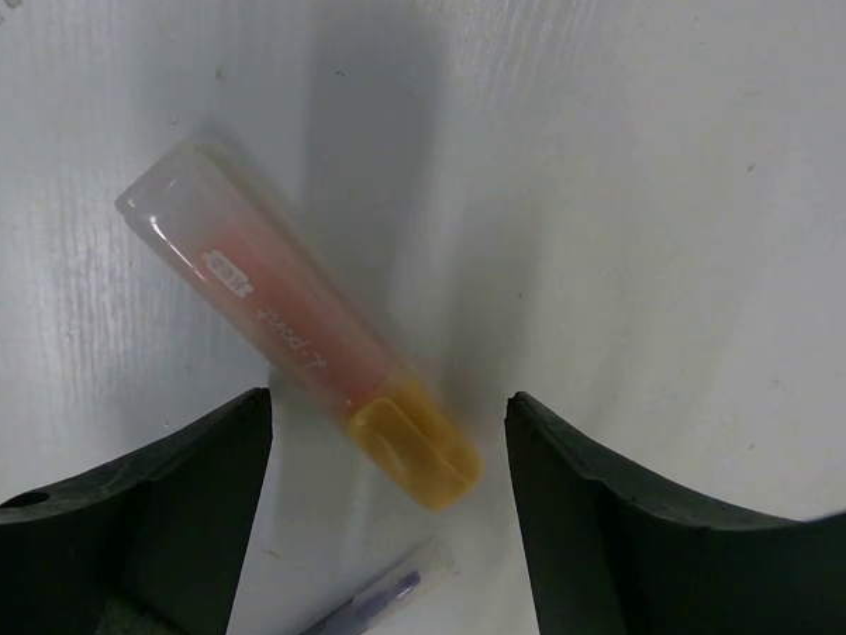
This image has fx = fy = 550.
**Question:** How far must the fingertips go to be at the yellow-orange highlighter at 297,328?
**Answer:** approximately 0.032 m

**Question:** How far are the tips of the gripper jaws from the thin purple pen at 354,617?
**Answer:** approximately 0.093 m

